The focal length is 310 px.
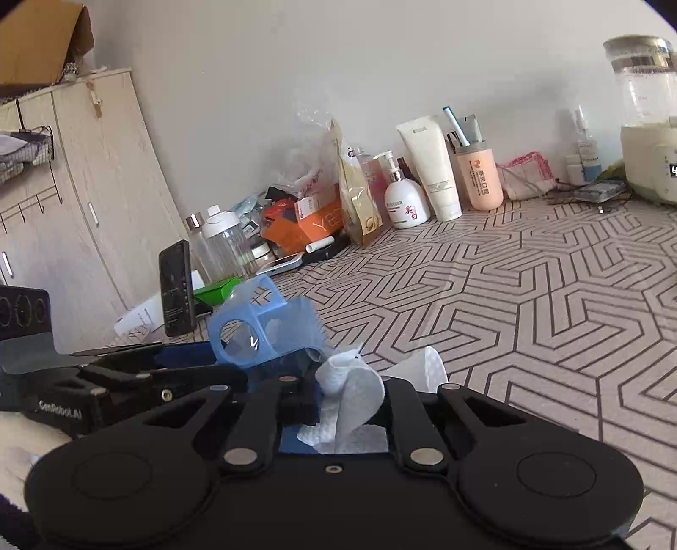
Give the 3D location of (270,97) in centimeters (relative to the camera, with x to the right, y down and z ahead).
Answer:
(-16.2, -50.7, 68.4)

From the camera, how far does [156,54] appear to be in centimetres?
78.7

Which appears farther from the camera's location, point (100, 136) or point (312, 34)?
point (100, 136)

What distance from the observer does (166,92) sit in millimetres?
858

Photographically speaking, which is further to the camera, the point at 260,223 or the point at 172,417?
the point at 260,223

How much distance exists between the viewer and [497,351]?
0.616ft

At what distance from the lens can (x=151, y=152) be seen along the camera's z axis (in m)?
1.013

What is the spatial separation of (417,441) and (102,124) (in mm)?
1361

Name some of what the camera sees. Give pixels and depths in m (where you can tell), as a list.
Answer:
- standing phone (176, 287): 0.506 m
- crumpled white cloth (351, 401)

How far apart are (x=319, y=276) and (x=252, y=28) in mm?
709

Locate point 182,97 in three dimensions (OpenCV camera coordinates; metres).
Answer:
(-0.514, -0.672, 0.832)

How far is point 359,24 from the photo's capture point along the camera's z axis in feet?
1.573

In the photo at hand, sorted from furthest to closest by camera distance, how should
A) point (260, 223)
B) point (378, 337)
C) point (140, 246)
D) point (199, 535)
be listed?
point (140, 246) → point (260, 223) → point (378, 337) → point (199, 535)

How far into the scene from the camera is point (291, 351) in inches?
5.27

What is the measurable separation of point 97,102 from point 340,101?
1006mm

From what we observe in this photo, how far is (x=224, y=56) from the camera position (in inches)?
26.67

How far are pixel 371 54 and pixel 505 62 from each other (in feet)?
0.898

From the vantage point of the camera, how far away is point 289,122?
27.45 inches
